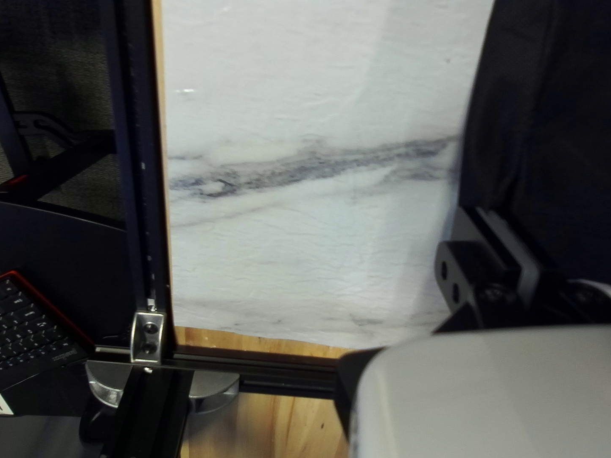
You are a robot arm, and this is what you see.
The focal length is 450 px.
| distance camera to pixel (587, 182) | 227 mm |
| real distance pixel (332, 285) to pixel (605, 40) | 177 mm |
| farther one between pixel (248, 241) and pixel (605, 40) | Pixel (248, 241) |
